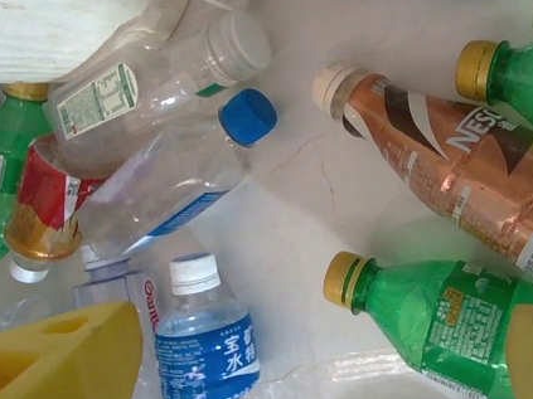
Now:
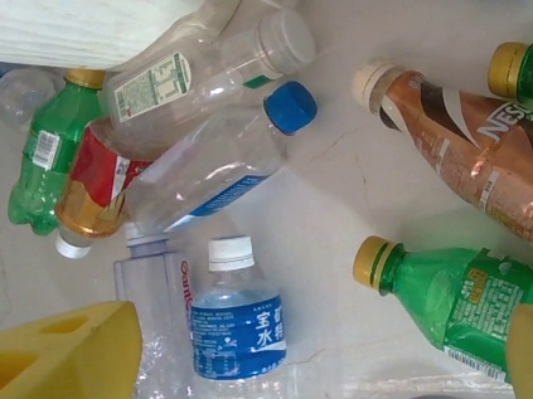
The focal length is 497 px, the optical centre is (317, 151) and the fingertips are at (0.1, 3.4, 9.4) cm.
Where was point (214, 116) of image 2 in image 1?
[167, 129]
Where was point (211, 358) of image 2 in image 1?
[178, 388]
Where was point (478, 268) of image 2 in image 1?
[453, 287]
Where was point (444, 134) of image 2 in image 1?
[411, 145]
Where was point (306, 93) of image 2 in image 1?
[264, 101]
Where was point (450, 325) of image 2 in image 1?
[427, 349]
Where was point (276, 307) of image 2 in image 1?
[246, 328]
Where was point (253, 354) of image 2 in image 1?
[224, 381]
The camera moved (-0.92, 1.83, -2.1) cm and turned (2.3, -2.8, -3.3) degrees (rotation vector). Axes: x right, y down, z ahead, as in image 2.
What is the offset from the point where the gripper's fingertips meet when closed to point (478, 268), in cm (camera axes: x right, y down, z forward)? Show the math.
Match in image 1: (453, 287)
Lens distortion: small
With the camera's turn undone = (453, 287) rotated by (-2.3, 2.8, 3.3) degrees = (472, 319)
Disparity in y = 319 - 268 = 51 px
Pixels from centre = 319 - 151 = 168 px
Depth = (focal length * move down - pixels from centre * move ahead) / disparity = (497 * 1.83 - 168 * (-2.1)) / 51 = (909.51 - (-352.8)) / 51 = 1262.31 / 51 = 24.8 cm
Right of the camera = (x - centre x) * depth / focal length = (478 - 317) * 24.8 / 497 = 8.0 cm
Down from the camera = (y - centre y) * depth / focal length = (268 - 151) * 24.8 / 497 = 5.8 cm
Offset = (right, down, depth) - fingertips = (8.0, 5.8, 24.8) - (0.1, 3.4, 9.4) = (7.9, 2.4, 15.4) cm
Is that point where the fingertips would close? no
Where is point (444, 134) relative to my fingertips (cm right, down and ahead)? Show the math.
Match in image 1: (411, 145)
Lens distortion: small
With the camera's turn undone = (411, 145) rotated by (-2.3, 2.8, 3.3) degrees = (436, 171)
Disparity in y = 171 - 134 = 37 px
Pixels from centre = 171 - 151 = 20 px
Depth = (focal length * move down - pixels from centre * move ahead) / disparity = (497 * 1.83 - 20 * (-2.1)) / 37 = (909.51 - (-42)) / 37 = 951.51 / 37 = 25.7 cm
Right of the camera = (x - centre x) * depth / focal length = (444 - 317) * 25.7 / 497 = 6.6 cm
Down from the camera = (y - centre y) * depth / focal length = (134 - 151) * 25.7 / 497 = -0.9 cm
Offset = (right, down, depth) - fingertips = (6.6, -0.9, 25.7) - (0.1, 3.4, 9.4) = (6.5, -4.3, 16.3) cm
Is that point where the fingertips would close? no
